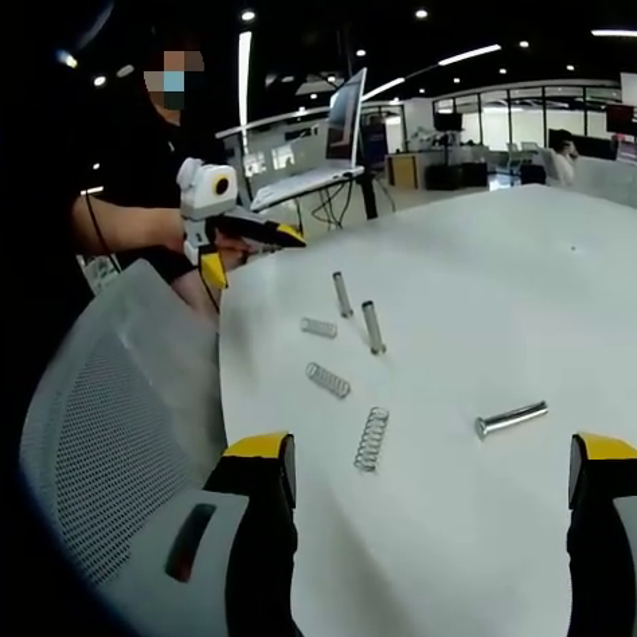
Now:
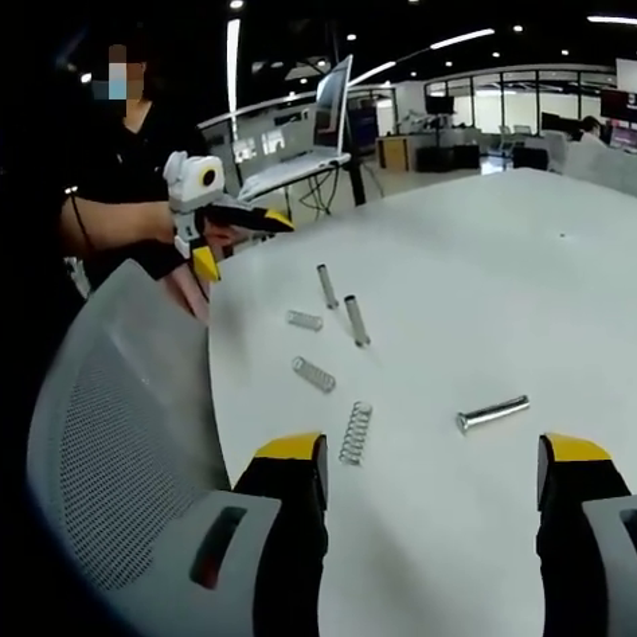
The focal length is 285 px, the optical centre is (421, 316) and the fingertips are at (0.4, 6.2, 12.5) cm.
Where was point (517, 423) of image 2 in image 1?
[535, 428]
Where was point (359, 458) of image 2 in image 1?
[375, 464]
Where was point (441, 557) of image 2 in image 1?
[460, 562]
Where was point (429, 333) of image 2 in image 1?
[445, 341]
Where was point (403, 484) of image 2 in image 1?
[421, 489]
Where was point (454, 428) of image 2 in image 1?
[473, 433]
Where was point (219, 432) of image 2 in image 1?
[226, 436]
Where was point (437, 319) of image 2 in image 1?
[452, 327]
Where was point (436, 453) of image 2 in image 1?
[454, 458]
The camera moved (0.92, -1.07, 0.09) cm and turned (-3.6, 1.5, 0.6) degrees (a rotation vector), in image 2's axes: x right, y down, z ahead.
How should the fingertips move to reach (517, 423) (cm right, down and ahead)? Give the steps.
In image 1: (535, 428)
Lens distortion: too large to triangulate
Estimated depth ≈ 20.9 cm
Right of the camera ≈ 7.7 cm
Down from the camera ≈ 8.6 cm
From the fingertips = (right, down, depth) − fingertips = (7.7, 8.6, 20.9) − (0.4, 6.2, 12.5) = (7.3, 2.4, 8.4) cm
Between the fingers? no
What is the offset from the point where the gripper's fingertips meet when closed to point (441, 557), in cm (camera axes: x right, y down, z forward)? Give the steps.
In image 1: (460, 562)
Lens distortion: large, but it has little effect on this depth
Without the rotation = (460, 562) rotated by (3.6, -1.5, -0.6) degrees = (453, 531)
Shift in y = 531 − 557 = -26 px
Pixels from centre = 531 − 316 = 215 px
Depth = (focal length × move down − pixels from centre × move ahead) ÷ shift = (285 × (-1.07) − 215 × 0.09) ÷ (-26) = (-304.95 − 19.35) ÷ (-26) = -324.3 ÷ (-26) = 12.5 cm
Right of the camera ≈ 1.2 cm
Down from the camera ≈ 14.5 cm
From the fingertips = (right, down, depth) − fingertips = (1.2, 14.5, 12.5) − (0.4, 6.2, 12.5) = (0.8, 8.3, 0.0) cm
Between the fingers? no
